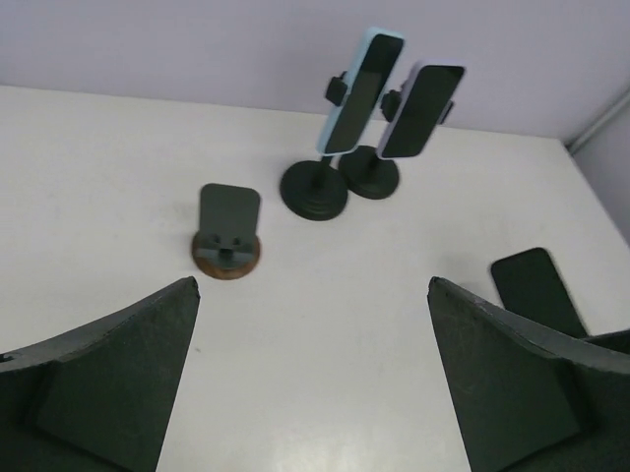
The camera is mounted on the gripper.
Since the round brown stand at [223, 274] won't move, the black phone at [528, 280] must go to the left in the image to meet it.
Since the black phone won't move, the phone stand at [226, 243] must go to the right in the image to meet it.
